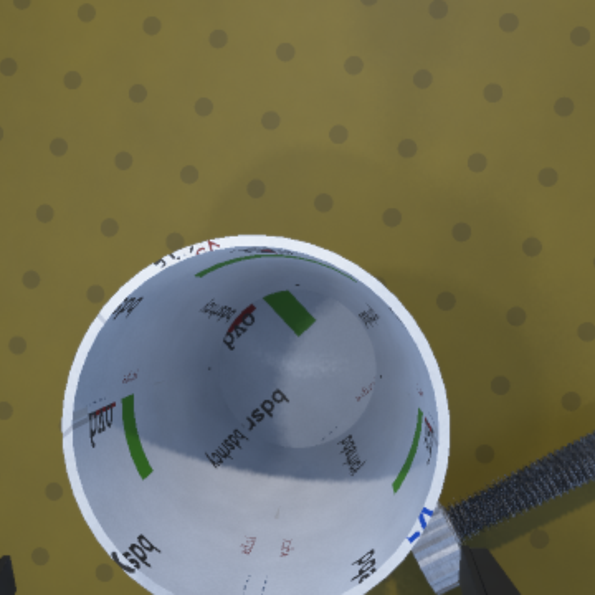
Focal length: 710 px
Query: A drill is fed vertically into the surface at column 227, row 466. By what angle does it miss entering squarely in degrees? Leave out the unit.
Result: 83
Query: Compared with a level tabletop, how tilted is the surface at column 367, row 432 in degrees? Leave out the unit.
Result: 80
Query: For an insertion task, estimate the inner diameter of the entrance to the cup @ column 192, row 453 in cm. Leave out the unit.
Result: 8.2
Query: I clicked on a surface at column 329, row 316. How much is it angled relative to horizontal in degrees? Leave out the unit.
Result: 0
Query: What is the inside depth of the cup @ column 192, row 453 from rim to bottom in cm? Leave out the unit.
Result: 12.1
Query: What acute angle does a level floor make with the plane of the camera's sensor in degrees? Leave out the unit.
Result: 5
